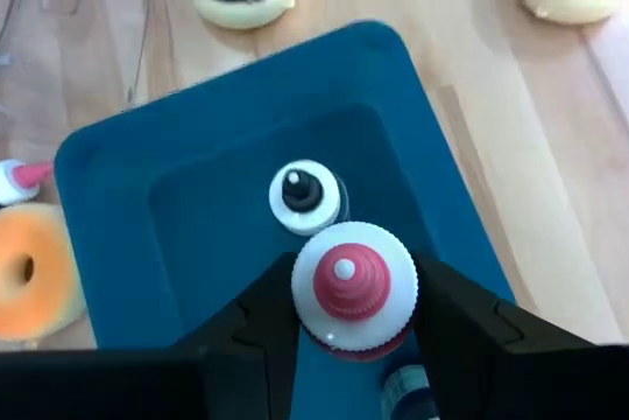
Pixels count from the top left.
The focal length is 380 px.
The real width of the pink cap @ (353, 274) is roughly 1.6 cm.
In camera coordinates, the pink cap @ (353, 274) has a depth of 7.7 cm.
